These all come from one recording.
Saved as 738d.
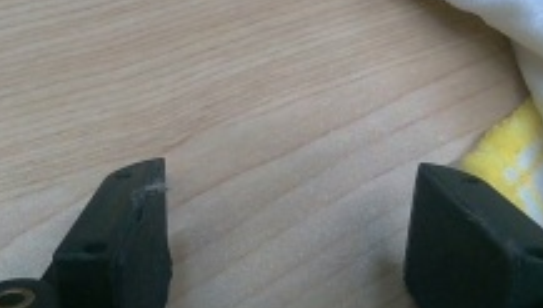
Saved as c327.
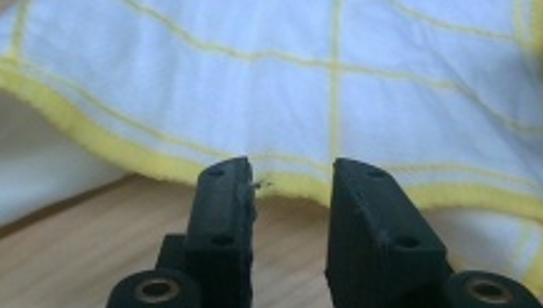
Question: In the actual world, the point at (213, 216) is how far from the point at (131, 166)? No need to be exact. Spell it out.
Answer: six centimetres

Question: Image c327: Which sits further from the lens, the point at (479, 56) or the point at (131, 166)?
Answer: the point at (479, 56)

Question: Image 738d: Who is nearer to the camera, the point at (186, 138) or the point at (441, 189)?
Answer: the point at (441, 189)

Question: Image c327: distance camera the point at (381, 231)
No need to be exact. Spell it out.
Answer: eight centimetres

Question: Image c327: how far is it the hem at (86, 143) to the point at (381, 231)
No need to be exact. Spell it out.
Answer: eight centimetres

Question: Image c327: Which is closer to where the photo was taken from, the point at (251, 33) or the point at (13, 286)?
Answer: the point at (13, 286)

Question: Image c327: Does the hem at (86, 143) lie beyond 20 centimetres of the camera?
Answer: no

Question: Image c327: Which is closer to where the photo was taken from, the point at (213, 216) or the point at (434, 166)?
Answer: the point at (213, 216)

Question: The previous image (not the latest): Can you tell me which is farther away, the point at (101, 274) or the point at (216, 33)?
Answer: the point at (216, 33)

